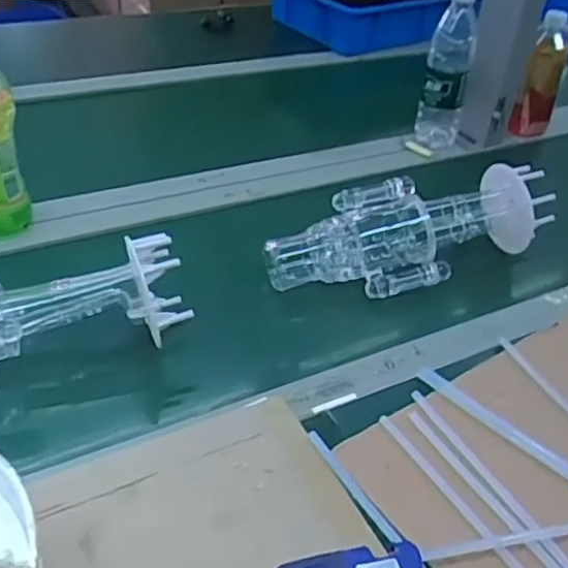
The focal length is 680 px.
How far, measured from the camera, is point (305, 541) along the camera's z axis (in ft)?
1.63

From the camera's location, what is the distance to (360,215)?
2.500 ft

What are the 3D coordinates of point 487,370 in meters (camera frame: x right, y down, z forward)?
(0.192, 0.081, 0.638)

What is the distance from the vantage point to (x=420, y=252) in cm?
75.5

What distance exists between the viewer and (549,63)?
1031 mm

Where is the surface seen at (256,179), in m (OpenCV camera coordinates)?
(-0.037, -0.143, 0.929)

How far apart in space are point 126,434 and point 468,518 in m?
0.34

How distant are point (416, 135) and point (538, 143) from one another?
21.9 centimetres

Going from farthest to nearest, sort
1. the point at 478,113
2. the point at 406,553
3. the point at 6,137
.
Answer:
the point at 478,113, the point at 6,137, the point at 406,553

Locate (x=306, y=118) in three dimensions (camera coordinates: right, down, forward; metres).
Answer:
(0.045, -0.334, 1.367)

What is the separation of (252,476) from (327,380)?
134mm

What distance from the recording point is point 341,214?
29.96 inches

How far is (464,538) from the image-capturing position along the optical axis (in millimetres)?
517

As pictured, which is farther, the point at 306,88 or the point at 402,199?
the point at 306,88

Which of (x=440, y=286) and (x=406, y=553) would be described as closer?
(x=406, y=553)

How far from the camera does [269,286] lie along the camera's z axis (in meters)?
0.76

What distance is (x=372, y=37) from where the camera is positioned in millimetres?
1272

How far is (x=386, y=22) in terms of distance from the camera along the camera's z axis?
1239mm

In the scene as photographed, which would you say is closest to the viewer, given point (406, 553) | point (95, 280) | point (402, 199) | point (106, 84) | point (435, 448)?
point (406, 553)

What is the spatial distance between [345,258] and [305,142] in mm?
706

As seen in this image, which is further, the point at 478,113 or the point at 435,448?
the point at 478,113

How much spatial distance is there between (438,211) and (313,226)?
0.504ft

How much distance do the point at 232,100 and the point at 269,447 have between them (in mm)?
1024
